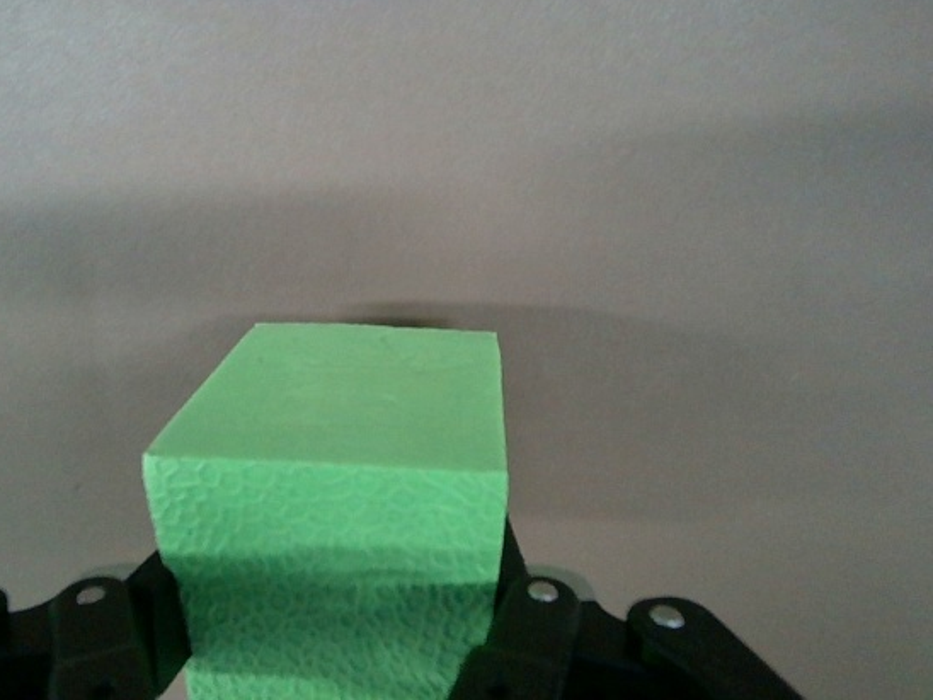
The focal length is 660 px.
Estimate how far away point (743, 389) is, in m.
0.191
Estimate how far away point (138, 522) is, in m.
0.222
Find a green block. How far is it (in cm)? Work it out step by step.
Location: (326, 482)
Edge pixels: (150, 511), (504, 511)
Span in pixels = 504 - 150 = 354 px
Actual span ≈ 6.0 cm
Distance from the camera = focal length × actual span / span in pixels = 660 × 6.0 / 354 = 11.2 cm
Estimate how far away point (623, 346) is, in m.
0.190
